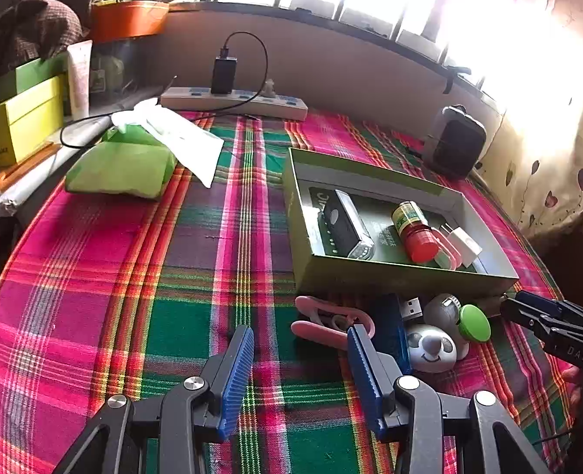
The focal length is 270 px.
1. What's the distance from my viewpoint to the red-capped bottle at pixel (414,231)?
Around 0.221 m.
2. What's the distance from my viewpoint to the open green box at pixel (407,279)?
Around 0.176 m.
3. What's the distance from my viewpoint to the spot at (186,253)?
Around 0.180 m.
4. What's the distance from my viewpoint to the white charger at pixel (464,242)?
Around 0.245 m.
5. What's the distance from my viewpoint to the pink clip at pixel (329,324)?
Around 0.150 m.
